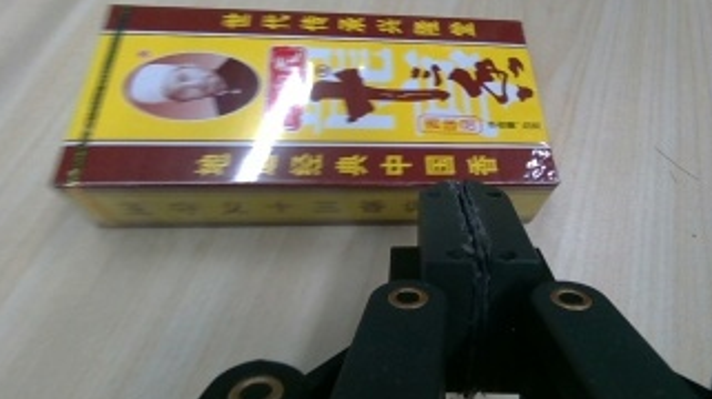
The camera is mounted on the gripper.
> Estimate the box at column 265, row 118's real width, not how big it looks in the image.
[A] 30 millimeters
[B] 60 millimeters
[C] 15 millimeters
[D] 7 millimeters
B
> how long is the thing, the box at column 265, row 118
[A] 118 millimeters
[B] 78 millimeters
A
> Estimate how far from the lens the box at column 265, row 118 is.
[A] 443 millimeters
[B] 232 millimeters
[C] 121 millimeters
[D] 847 millimeters
C
